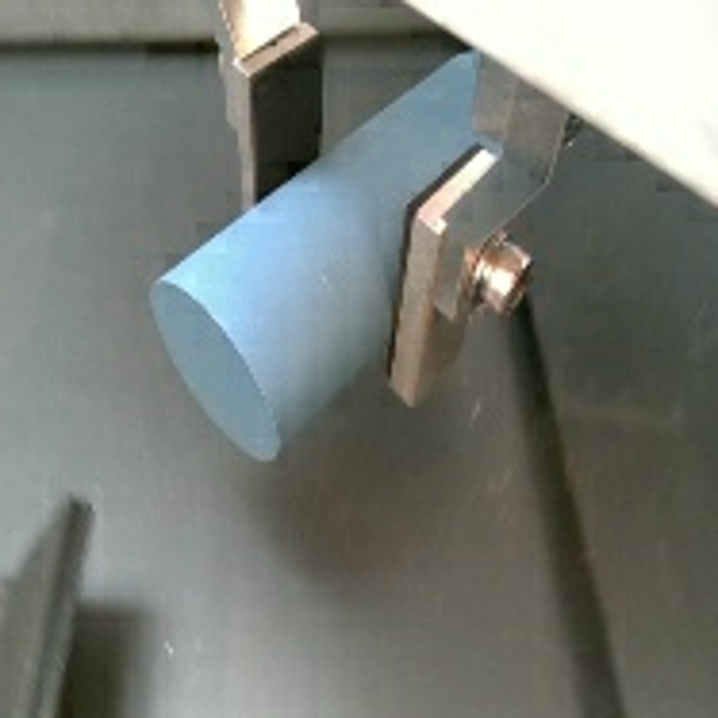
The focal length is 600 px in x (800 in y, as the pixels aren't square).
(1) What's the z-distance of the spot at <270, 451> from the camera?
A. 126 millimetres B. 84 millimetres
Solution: A
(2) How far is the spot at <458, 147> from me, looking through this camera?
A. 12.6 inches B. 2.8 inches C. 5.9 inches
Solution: C
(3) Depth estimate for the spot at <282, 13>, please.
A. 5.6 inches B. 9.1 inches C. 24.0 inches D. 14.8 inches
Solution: A
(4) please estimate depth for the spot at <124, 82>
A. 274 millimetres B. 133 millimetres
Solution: A
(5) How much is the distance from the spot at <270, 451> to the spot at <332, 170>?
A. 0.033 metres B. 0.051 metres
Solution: B
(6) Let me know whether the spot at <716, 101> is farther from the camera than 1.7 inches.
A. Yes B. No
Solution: A
